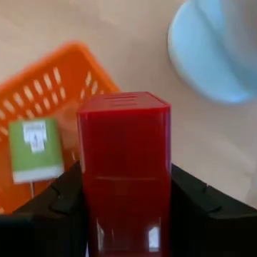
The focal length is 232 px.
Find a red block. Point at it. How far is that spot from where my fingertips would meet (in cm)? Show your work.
Where the fingertips would meet: pixel (125, 166), depth ~ 10.9 cm
Red block: pixel (123, 143), depth ~ 6.5 cm
Forward = object depth - fingertip depth = 6.5 - 10.9 = -4.4 cm
Right of the fingertips ~ -0.5 cm
Down from the fingertips ~ -1.4 cm
Total distance = sqrt(forward**2 + right**2 + down**2) = sqrt((-4.4)**2 + (-0.5)**2 + (-1.4)**2) = 4.6 cm
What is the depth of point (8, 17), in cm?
19.2
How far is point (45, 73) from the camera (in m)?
0.136
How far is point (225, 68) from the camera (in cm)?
18.9
